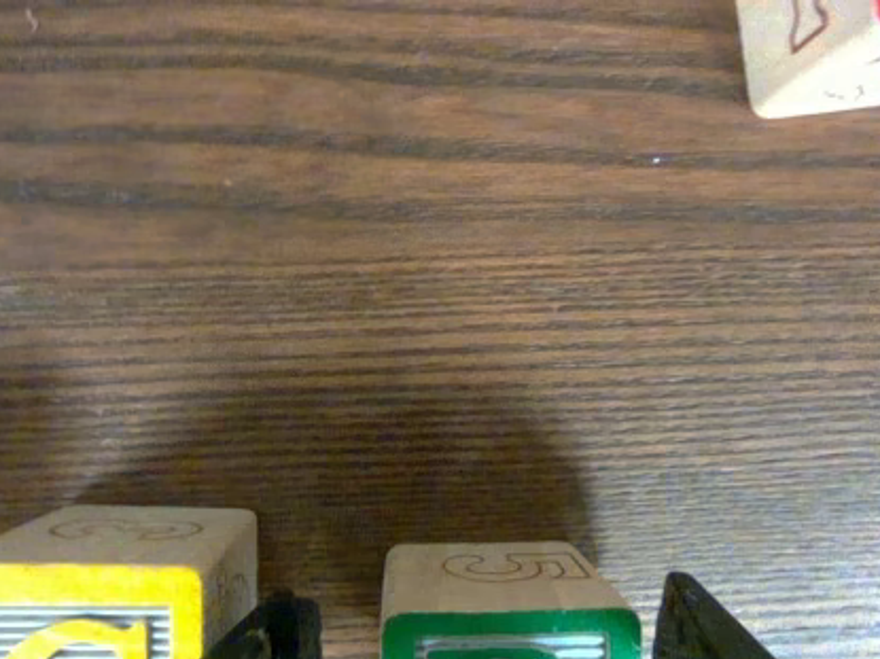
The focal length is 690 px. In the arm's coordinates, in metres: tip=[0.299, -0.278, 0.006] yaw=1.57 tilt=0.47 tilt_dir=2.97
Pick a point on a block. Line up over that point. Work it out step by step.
Block: at (512, 632)
Spot straight below the gripper: (456, 625)
Offset right in the image: about 0.005 m
Offset up in the image: about 0.006 m
Image right, in the arm's axes = (cos(yaw), sin(yaw)) = (cos(1.57), sin(1.57)) = (0.001, 1.000)
Image up, in the arm's axes = (-sin(yaw), cos(yaw)) = (-1.000, 0.001)
Move = offset right * image right + offset up * image up = 0.005 * (0.001, 1.000) + 0.006 * (-1.000, 0.001) = (-0.006, 0.005) m
New position = tip + move = (0.299, -0.278) + (-0.006, 0.005) = (0.293, -0.273) m
Length of the move = sqrt((-0.006)^2 + 0.005^2) = 0.008 m
Lined up to begin with (within 0.02 m)? 0.008 < 0.02, so yes
